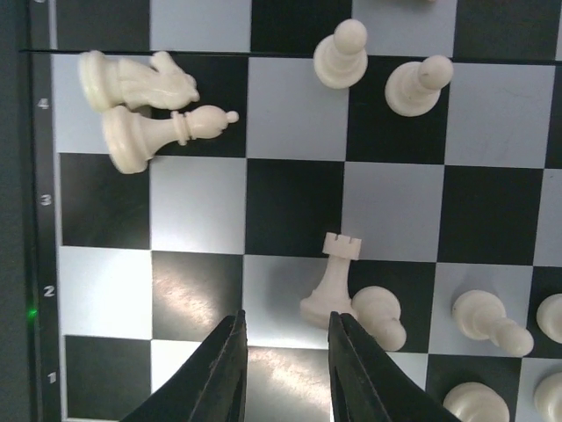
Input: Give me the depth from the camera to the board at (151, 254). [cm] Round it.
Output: 12
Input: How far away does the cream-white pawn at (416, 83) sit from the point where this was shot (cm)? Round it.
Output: 9
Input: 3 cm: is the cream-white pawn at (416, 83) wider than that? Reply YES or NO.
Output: NO
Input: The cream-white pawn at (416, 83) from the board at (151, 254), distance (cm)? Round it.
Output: 10
